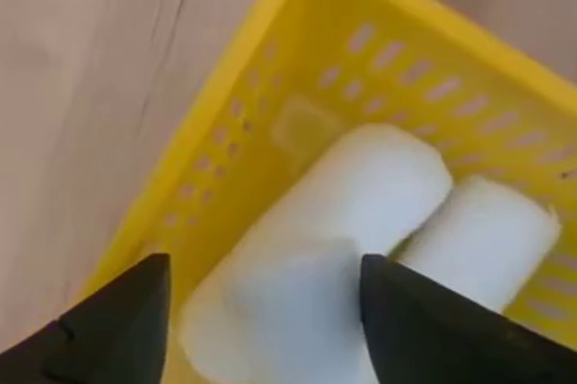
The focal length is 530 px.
Q: Trimming one side off the image so that the white roll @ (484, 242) is cut out, which side goes, the left or right?
A: right
Q: If someone accidentally deleted half the image and the white roll survived, which half went, right or left?
A: left
